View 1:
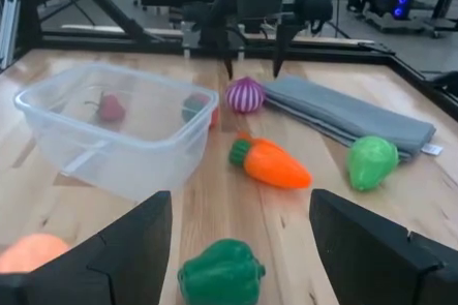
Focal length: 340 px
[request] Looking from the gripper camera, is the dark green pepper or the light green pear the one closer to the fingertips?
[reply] The dark green pepper.
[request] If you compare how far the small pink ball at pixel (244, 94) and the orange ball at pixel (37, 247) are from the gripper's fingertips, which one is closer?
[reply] The orange ball.
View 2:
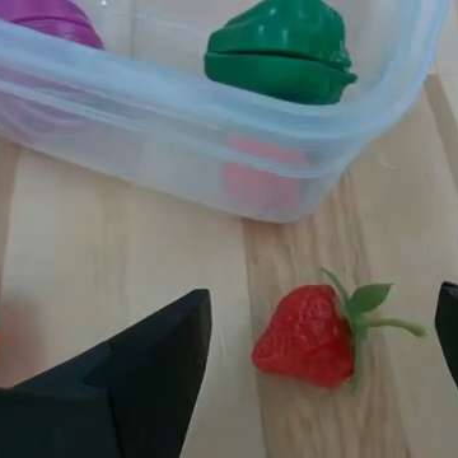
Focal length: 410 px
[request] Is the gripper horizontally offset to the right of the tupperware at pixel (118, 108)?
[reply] Yep.
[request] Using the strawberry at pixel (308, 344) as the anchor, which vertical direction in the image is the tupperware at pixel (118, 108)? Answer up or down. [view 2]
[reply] Up.
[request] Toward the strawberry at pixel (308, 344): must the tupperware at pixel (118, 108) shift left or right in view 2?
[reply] Right.
